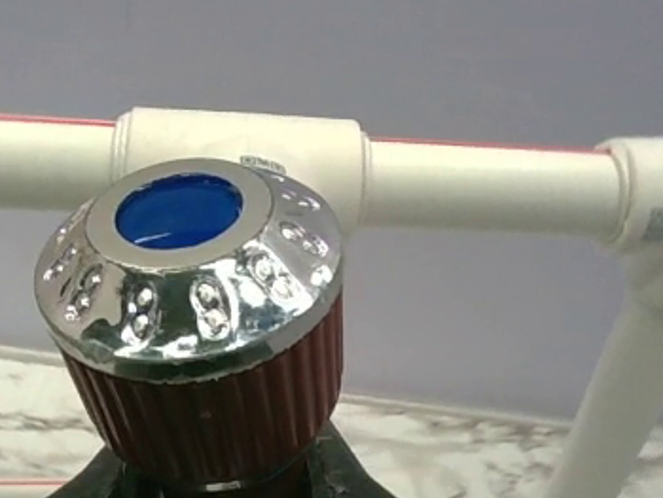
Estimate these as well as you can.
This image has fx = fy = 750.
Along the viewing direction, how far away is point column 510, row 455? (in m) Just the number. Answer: 0.655
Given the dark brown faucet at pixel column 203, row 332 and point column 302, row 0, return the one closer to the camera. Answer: dark brown faucet at pixel column 203, row 332
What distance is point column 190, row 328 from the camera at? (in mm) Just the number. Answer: 85
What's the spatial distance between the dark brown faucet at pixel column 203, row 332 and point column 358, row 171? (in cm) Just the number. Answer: 11.3
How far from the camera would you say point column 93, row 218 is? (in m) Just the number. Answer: 0.098
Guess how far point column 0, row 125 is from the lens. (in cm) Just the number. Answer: 19.0
